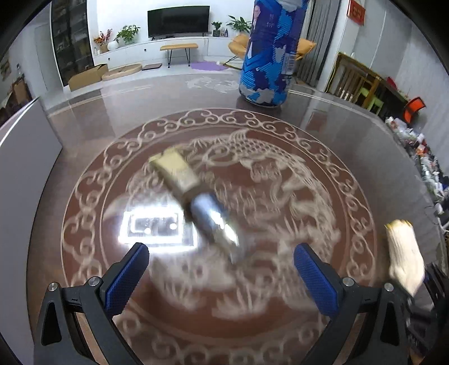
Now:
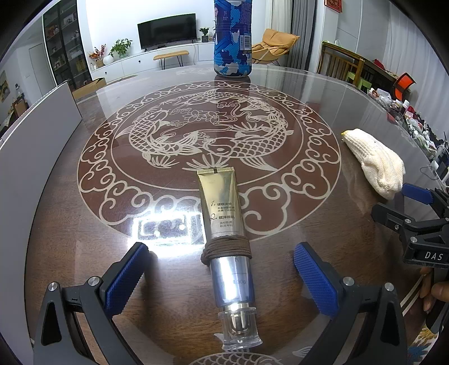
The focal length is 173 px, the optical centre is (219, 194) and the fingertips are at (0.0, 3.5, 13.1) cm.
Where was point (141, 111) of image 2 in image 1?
[138, 161]
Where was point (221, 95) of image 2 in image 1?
[253, 146]
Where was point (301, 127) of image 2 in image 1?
[346, 221]
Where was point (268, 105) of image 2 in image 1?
[313, 175]
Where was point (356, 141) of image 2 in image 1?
[397, 244]
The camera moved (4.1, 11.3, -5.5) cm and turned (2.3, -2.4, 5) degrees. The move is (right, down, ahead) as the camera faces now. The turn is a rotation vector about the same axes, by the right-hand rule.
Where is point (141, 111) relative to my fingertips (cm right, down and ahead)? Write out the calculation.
In image 1: (138, 161)
Lens distortion: too large to triangulate
Depth ~ 24.1 cm
Right of the camera ~ -12.9 cm
Down from the camera ~ -13.8 cm
From the fingertips = (right, down, depth) - fingertips = (-12.9, -13.8, 24.1) - (0.0, 3.5, 13.1) = (-12.9, -17.3, 11.0) cm
Between the fingers? no
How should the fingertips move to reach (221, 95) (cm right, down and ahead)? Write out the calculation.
In image 1: (253, 146)
Lens distortion: too large to triangulate
Depth ~ 25.7 cm
Right of the camera ~ 0.4 cm
Down from the camera ~ -16.7 cm
From the fingertips = (right, down, depth) - fingertips = (0.4, -16.7, 25.7) - (0.0, 3.5, 13.1) = (0.4, -20.2, 12.6) cm
Between the fingers? no
